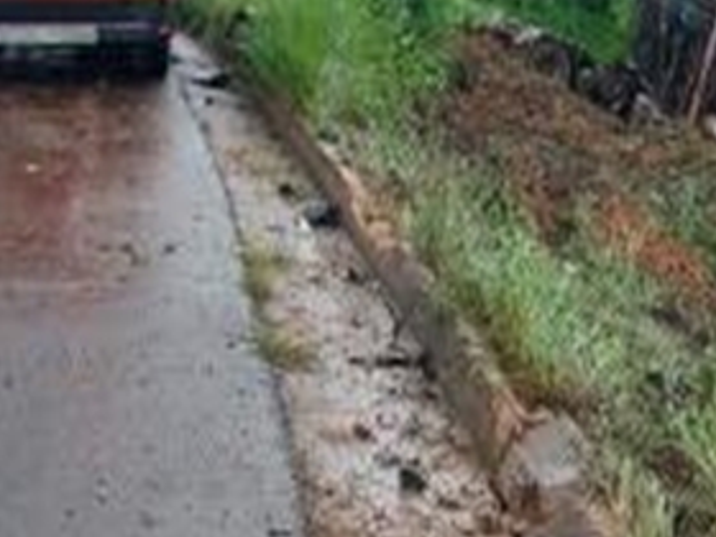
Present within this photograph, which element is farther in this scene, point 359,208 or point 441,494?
point 359,208

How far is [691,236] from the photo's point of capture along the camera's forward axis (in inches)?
539

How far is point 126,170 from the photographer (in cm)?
1243

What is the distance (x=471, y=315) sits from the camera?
25.6 ft

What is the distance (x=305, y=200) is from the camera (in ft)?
38.5

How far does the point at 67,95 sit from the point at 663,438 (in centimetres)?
984

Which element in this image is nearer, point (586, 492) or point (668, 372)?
point (586, 492)

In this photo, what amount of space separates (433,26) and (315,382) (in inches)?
520

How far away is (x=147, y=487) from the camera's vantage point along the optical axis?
21.4ft

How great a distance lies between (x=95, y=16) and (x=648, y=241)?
5.63 metres

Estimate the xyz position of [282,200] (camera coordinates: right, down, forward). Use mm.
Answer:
(-410, -372, 11670)

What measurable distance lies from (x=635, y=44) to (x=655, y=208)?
39.9ft

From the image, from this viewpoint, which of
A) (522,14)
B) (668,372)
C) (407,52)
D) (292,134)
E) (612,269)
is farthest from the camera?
(522,14)

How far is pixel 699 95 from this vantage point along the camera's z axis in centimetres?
2298

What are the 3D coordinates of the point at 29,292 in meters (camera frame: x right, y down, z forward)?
(-1.40, 0.10, 9.19)

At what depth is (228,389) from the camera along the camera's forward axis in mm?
7680

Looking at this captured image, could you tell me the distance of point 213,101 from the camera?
15.6 meters

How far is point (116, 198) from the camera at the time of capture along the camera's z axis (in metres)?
11.5

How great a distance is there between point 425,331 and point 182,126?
6281 mm

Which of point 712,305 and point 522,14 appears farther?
point 522,14

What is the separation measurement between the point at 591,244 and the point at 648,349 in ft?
9.99

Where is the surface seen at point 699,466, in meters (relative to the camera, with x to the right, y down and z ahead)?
(0.97, 0.56, 5.97)

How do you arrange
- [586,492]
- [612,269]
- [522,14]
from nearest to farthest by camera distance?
[586,492], [612,269], [522,14]
